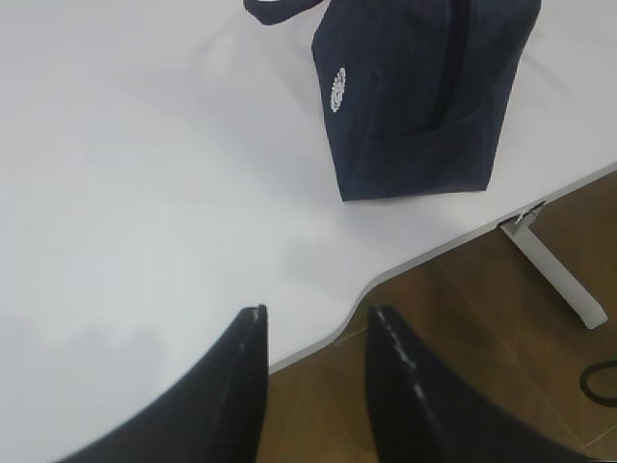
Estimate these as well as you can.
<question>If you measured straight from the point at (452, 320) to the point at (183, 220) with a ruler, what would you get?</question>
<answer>approximately 853 mm</answer>
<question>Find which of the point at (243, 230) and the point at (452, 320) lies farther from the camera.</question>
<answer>the point at (452, 320)</answer>
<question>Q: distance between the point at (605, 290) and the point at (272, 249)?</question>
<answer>approximately 1055 mm</answer>
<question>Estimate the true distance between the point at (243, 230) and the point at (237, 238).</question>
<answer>approximately 9 mm</answer>
